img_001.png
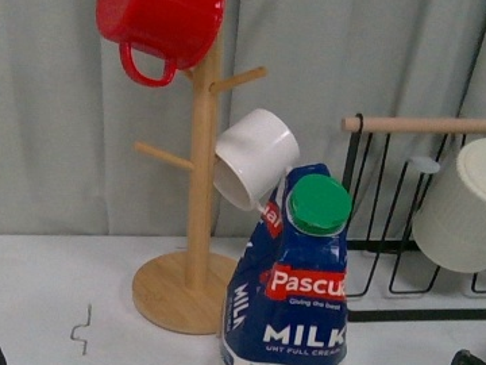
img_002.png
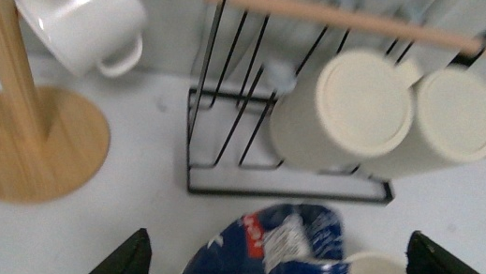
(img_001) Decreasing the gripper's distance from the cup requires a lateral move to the left.
